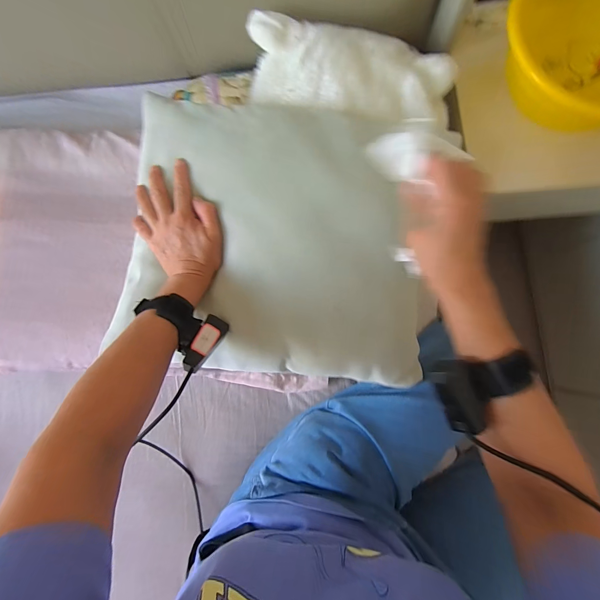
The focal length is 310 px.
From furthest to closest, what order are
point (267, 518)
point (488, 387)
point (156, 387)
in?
point (267, 518)
point (156, 387)
point (488, 387)

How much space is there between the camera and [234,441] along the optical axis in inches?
21.45

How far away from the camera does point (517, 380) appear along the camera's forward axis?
0.291 meters

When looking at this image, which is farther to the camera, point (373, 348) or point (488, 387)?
point (373, 348)

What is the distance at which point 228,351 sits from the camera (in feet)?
1.388

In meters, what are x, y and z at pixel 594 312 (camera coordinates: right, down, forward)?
(0.784, 0.033, 0.827)

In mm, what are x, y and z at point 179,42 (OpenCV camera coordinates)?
(-194, -416, 500)

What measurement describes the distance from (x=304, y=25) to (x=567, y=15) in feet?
1.384

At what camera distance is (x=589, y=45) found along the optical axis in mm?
498

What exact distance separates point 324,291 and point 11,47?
3.223ft

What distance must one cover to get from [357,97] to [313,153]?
0.130 m

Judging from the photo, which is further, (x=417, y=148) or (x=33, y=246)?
(x=33, y=246)

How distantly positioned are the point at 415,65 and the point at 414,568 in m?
0.605

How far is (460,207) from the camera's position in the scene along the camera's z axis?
28.7 centimetres

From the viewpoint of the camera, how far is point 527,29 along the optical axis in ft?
1.690

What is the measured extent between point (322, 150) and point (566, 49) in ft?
1.594

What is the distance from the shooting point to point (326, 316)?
1.313 ft

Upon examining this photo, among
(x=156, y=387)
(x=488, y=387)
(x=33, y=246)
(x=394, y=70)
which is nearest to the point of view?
(x=488, y=387)

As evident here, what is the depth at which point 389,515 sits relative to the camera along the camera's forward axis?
1.388 feet

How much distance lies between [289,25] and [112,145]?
0.342 meters

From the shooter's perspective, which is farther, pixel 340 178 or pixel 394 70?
pixel 394 70

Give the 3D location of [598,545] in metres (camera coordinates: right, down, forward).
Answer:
(0.221, 0.181, 0.229)

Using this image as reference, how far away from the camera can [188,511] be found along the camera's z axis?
0.528 metres
